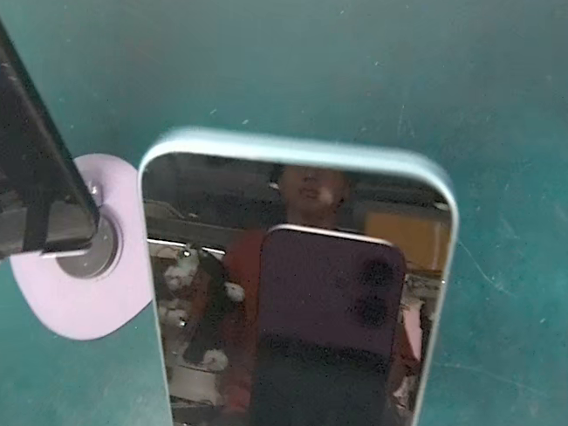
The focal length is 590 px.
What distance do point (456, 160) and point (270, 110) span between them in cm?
9.2

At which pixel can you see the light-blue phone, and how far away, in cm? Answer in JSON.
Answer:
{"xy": [299, 327], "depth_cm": 15.4}

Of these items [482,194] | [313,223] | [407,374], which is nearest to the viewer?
[313,223]

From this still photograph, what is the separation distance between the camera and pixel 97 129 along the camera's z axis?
0.302 meters

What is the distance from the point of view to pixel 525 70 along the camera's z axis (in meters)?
0.284

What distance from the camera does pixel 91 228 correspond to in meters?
0.218

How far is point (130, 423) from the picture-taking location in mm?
279

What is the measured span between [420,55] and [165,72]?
128mm

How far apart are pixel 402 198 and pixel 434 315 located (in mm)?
33

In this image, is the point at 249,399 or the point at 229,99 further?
the point at 229,99

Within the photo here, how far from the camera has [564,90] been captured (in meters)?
0.281

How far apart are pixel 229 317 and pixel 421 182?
0.062 metres

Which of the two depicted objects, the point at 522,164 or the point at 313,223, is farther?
the point at 522,164

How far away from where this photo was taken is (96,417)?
11.08 inches

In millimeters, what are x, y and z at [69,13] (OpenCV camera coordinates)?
(-116, -100, 313)

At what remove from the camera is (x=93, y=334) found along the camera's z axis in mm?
287

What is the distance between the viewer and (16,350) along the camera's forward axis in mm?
290

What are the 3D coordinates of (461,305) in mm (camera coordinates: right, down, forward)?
(80, 40, 272)
